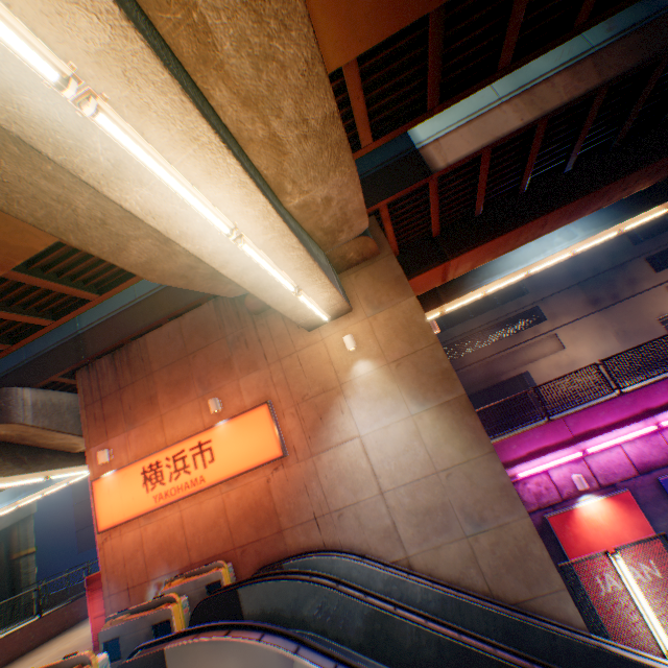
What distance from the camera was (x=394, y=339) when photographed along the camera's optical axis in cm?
947

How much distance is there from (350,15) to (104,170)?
12.2ft

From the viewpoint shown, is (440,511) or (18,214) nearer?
(18,214)

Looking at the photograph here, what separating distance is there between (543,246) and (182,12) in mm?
18945

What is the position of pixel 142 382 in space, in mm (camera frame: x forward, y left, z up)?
(11562, 6630, -1680)

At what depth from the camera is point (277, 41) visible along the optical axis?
365 centimetres

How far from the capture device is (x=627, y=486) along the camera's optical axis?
10.6 m

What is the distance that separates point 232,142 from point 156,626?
9.37 meters

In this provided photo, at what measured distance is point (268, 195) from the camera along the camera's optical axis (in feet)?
16.5

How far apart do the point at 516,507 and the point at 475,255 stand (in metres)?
9.33

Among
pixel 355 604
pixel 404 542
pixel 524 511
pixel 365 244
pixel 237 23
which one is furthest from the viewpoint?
pixel 365 244

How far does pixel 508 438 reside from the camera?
1184cm

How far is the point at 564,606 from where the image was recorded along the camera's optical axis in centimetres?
715

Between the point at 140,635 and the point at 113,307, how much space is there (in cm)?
1031

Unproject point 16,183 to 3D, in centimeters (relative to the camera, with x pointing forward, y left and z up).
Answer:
(398, 379, 180)

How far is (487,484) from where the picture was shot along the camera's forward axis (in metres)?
8.04

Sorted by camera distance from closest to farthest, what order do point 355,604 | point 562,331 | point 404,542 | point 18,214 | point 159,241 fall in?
point 18,214
point 159,241
point 355,604
point 404,542
point 562,331

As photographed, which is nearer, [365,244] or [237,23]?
[237,23]

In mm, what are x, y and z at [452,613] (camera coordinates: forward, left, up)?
(7254, -2573, -6064)

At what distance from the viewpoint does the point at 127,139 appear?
3299 mm

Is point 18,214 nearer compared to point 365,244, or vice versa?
point 18,214

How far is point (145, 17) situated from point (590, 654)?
1186 cm

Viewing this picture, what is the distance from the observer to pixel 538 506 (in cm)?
1112
